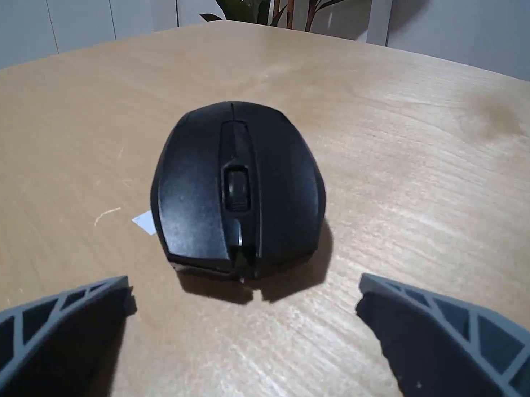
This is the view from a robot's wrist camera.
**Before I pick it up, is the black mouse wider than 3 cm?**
Yep.

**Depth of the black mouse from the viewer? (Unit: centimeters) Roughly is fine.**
About 12 cm.

